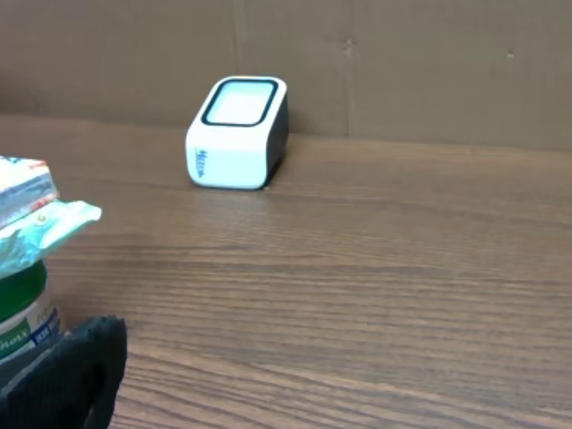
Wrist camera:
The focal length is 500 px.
- Would the small white boxy scanner go between two walls 50 millimetres apart?
A) No
B) Yes
- A)
- What's the range from the camera to the small white boxy scanner?
A) 520 millimetres
B) 274 millimetres
- A)
